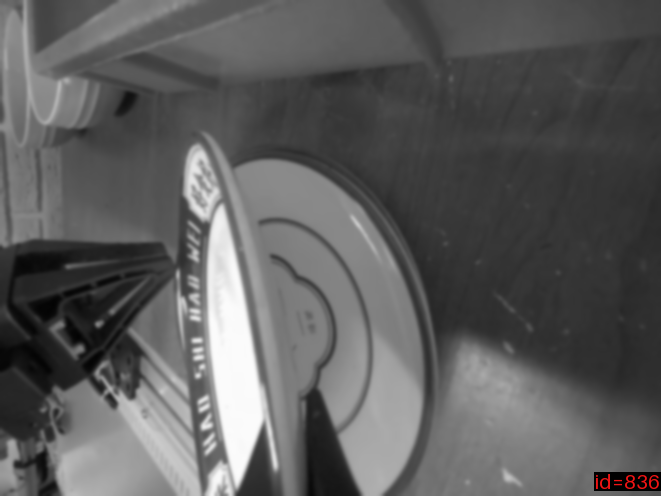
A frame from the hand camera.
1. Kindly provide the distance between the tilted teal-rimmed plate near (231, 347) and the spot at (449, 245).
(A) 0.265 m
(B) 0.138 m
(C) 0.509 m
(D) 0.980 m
(B)
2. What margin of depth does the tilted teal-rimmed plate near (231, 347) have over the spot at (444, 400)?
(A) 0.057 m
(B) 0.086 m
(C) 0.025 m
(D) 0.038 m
(C)
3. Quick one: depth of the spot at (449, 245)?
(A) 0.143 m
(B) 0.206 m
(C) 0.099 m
(A)
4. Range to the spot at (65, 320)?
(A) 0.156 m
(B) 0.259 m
(A)
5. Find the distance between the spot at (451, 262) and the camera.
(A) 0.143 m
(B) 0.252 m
(A)
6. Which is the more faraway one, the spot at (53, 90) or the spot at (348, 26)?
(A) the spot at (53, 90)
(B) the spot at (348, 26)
(A)
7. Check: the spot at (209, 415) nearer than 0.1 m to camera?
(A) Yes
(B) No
(B)
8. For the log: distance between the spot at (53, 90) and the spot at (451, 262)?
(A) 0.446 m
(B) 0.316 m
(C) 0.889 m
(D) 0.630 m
(A)
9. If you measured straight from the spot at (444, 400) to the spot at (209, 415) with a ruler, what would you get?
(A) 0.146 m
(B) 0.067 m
(A)
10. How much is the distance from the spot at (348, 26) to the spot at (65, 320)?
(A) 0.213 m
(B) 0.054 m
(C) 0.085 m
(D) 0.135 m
(A)
